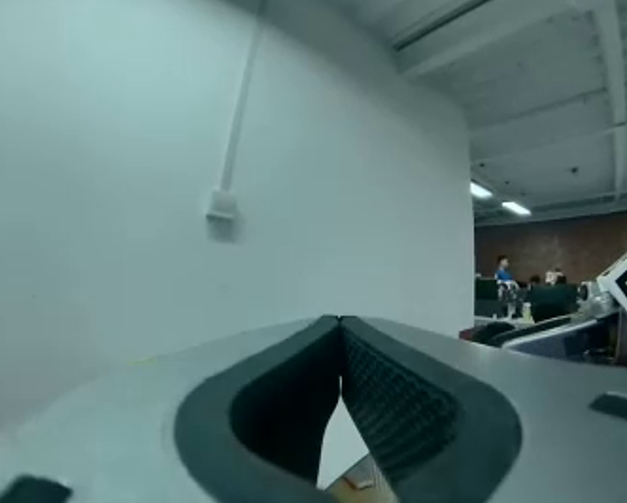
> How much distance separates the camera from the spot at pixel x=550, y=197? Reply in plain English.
Measured from the camera, the spot at pixel x=550, y=197 is 437.5 centimetres away.
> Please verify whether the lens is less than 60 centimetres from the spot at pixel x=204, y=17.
No
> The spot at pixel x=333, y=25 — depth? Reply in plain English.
The spot at pixel x=333, y=25 lies at roughly 122.5 centimetres from the camera.
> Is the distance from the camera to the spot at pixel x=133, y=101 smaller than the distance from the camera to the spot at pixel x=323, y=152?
Yes
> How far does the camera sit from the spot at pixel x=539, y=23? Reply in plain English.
The camera is separated from the spot at pixel x=539, y=23 by 106.1 centimetres.
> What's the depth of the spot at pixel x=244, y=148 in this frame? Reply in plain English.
The depth of the spot at pixel x=244, y=148 is 100.5 centimetres.
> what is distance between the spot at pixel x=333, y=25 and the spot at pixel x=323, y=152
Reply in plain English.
The distance separating the spot at pixel x=333, y=25 and the spot at pixel x=323, y=152 is roughly 77.0 centimetres.
